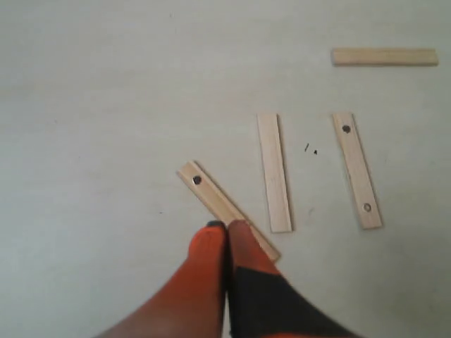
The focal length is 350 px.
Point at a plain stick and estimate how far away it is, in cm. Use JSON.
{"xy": [274, 172], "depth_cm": 31.1}
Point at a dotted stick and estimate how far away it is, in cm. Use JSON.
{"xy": [357, 170], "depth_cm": 31.9}
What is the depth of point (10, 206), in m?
0.284
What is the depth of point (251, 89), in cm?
33.5
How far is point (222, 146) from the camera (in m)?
0.315
